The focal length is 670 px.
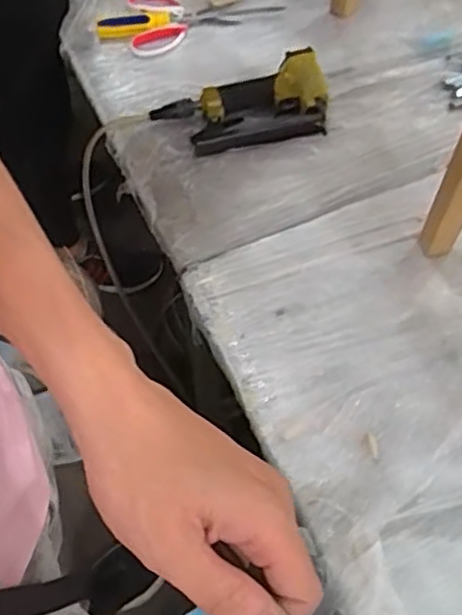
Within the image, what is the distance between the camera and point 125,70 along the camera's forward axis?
103.9 cm

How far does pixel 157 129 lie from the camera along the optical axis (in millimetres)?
961

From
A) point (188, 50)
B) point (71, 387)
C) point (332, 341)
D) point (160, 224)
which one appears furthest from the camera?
point (188, 50)

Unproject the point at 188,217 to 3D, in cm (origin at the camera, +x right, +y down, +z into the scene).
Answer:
(-5.5, -11.4, 87.5)

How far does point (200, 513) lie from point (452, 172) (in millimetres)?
588

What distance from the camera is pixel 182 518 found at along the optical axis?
25.2cm

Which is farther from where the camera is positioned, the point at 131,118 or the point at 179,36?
the point at 179,36

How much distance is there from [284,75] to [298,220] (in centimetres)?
22.6

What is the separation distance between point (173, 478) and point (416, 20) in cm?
100.8

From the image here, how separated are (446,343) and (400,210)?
0.621 feet

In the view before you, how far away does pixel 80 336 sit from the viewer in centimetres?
28.6

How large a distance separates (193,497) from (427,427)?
1.718ft

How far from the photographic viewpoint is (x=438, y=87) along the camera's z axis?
1.006m

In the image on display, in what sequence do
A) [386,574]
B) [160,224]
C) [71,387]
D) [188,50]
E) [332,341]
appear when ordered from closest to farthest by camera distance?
1. [71,387]
2. [386,574]
3. [332,341]
4. [160,224]
5. [188,50]

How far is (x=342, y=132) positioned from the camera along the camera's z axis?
951 millimetres

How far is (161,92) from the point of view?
3.283ft

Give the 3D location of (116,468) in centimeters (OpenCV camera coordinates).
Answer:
(-4.6, 6.5, 26.3)

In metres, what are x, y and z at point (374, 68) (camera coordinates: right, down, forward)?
(0.203, -0.338, 1.014)

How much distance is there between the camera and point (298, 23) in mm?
1066

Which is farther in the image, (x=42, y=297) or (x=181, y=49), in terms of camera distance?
(x=181, y=49)

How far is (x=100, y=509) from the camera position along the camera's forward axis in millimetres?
267

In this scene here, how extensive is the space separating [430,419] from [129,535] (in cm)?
53.6
